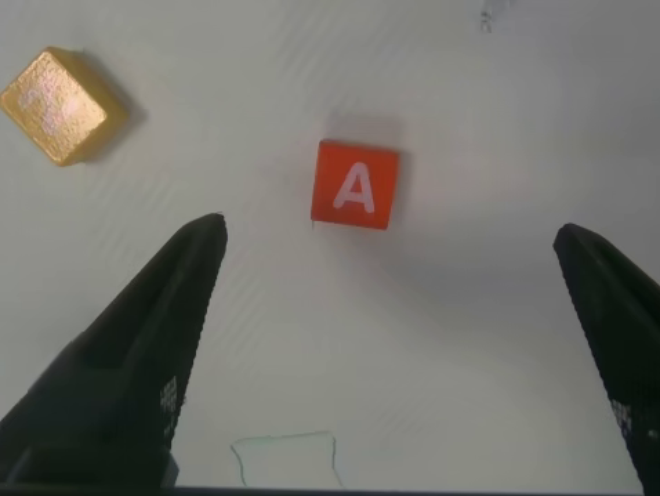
### From where this photo was taken, how far away is the block?
Around 16.7 cm.

### How wide do my fingers need to spread to hold the block?
Probably around 3.0 cm.

